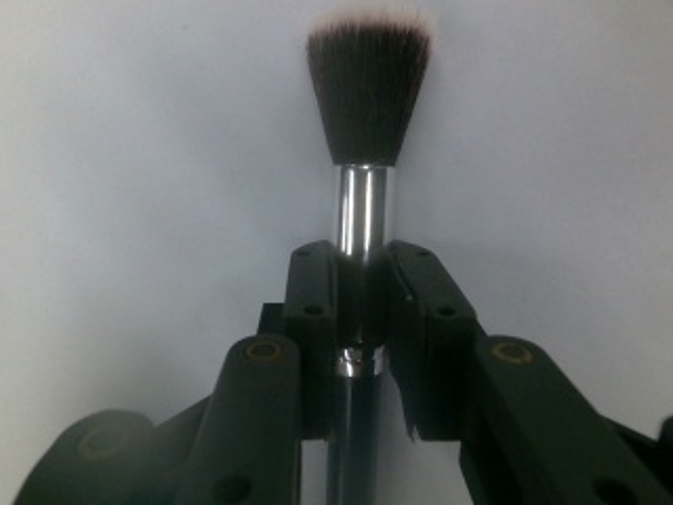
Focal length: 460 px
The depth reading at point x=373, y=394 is 3.6 inches.
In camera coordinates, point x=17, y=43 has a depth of 4.4 inches.
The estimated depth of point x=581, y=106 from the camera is 4.0 inches.
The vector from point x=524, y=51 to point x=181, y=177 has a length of 3.3 inches.
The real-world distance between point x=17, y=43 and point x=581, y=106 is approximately 5.4 inches.
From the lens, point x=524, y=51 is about 4.0 inches away.
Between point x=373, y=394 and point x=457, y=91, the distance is 2.7 inches.
